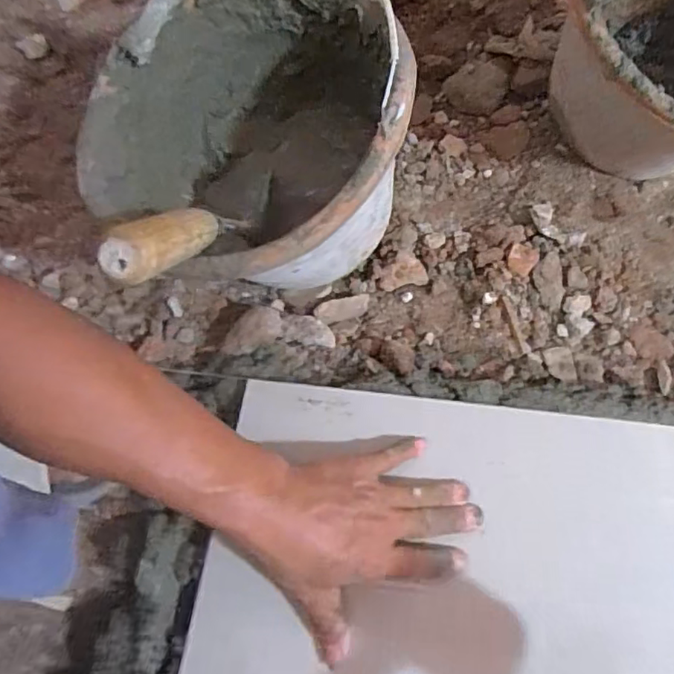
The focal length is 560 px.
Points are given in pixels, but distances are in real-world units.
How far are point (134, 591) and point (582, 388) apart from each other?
15.19 inches

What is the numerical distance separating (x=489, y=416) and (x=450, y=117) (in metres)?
0.36

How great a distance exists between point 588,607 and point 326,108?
1.666 feet

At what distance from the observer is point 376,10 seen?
444 mm

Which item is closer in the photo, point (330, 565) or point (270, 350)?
point (330, 565)

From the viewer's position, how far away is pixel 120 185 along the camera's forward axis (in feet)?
1.50

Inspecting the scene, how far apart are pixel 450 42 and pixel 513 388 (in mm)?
435

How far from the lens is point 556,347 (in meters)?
0.54

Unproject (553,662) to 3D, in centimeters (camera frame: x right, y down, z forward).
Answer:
(17.8, 25.2, 49.1)

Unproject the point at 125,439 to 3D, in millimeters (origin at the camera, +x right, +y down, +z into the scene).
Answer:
(-110, 49, 341)

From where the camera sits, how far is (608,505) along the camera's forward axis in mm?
487

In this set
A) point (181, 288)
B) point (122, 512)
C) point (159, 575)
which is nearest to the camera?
point (159, 575)

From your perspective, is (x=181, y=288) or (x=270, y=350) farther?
(x=181, y=288)

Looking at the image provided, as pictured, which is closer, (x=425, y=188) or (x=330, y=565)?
(x=330, y=565)

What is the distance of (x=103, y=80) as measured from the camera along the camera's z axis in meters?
0.46

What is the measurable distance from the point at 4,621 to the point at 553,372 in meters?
0.49

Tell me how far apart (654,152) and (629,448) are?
0.28 meters

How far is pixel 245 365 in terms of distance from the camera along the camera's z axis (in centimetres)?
54.1

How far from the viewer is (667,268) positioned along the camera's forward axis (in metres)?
0.55

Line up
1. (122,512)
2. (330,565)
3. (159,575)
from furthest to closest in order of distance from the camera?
1. (122,512)
2. (159,575)
3. (330,565)

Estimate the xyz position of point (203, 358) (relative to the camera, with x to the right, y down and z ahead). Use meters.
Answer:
(-0.122, 0.013, 0.576)

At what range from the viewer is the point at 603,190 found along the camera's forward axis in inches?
22.53

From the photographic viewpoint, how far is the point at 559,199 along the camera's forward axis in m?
0.57
